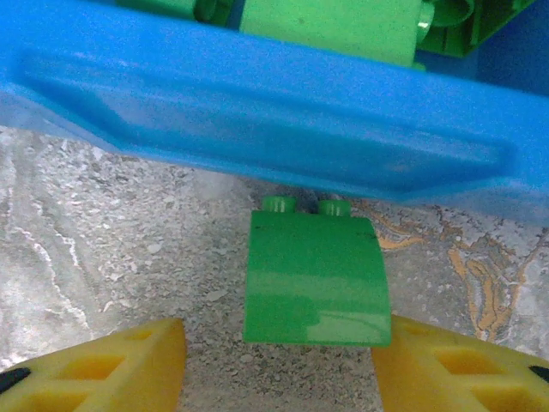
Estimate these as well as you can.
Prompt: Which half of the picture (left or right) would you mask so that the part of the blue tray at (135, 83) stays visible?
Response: right

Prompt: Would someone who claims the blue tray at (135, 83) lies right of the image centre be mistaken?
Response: yes

